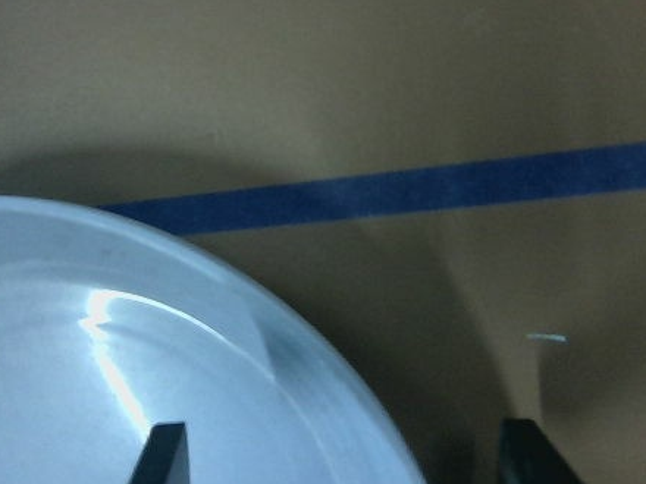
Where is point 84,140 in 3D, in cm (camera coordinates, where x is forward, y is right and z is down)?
(16.4, -5.8, -2.5)

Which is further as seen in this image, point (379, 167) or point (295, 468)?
point (295, 468)

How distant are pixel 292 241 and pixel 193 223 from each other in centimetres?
2.5

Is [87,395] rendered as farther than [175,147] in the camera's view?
Yes

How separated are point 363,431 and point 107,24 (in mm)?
110

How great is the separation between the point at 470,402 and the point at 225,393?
6.0cm

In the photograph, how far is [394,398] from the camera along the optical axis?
170 mm

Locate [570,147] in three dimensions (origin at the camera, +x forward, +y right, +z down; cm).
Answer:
(14.4, 5.2, -2.0)

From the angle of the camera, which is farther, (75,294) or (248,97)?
(75,294)

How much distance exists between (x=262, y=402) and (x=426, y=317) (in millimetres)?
46

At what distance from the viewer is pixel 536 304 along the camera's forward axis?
0.156 m

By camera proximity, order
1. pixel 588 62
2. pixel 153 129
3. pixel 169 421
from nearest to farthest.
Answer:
pixel 588 62 → pixel 153 129 → pixel 169 421

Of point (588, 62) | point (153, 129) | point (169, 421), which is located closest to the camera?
point (588, 62)

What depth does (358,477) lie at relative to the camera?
0.169 metres

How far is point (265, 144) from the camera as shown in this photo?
0.156 metres

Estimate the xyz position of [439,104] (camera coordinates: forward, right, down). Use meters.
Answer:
(0.146, 0.025, -0.029)

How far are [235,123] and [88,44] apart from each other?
1.57 inches

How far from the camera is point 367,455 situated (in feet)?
0.529

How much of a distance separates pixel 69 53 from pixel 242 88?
4.3 cm

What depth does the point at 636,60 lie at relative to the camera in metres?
0.137

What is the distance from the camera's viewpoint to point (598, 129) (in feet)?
0.467

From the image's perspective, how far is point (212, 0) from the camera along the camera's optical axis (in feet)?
0.485

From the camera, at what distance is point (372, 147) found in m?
0.152
